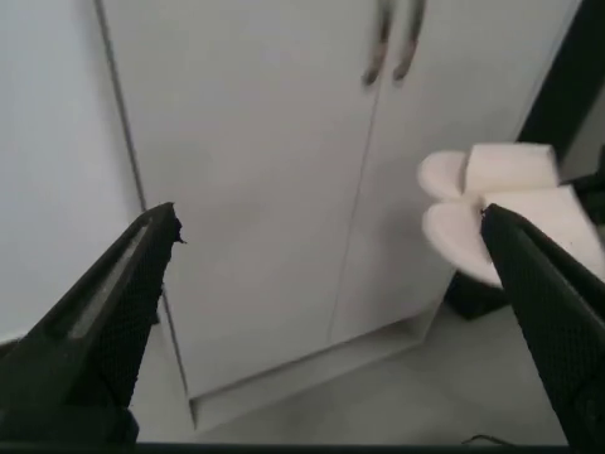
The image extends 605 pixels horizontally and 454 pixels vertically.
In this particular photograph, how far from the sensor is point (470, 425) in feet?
2.276

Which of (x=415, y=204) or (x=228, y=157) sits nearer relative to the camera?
(x=228, y=157)

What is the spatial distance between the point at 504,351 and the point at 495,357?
0.028 metres

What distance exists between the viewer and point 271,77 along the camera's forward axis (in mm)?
307

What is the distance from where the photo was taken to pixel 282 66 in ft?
1.002

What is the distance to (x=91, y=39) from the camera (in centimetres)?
23.5

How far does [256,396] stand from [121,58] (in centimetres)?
57.0

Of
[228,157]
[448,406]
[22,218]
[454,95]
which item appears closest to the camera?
[228,157]

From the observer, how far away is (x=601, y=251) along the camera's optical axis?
0.246 m

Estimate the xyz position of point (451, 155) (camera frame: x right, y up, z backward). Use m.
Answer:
(0.124, 0.060, -0.347)

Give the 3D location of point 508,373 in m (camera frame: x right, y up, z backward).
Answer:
(0.386, -0.276, -0.770)

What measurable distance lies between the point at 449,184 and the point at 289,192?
0.144 meters

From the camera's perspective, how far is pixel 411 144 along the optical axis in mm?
423

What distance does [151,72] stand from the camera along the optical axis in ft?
0.860

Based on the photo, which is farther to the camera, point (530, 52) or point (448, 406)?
point (448, 406)

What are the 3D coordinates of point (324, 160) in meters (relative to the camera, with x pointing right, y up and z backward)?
(0.019, 0.061, -0.383)

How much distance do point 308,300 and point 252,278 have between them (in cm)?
11.2

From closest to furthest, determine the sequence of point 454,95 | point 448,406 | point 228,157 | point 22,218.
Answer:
1. point 228,157
2. point 454,95
3. point 22,218
4. point 448,406

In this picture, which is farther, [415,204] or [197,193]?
[415,204]

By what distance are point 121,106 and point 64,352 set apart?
22.7 cm

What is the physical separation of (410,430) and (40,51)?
28.96 inches

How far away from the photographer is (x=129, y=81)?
0.258 m

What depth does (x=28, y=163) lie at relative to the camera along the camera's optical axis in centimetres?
48.3
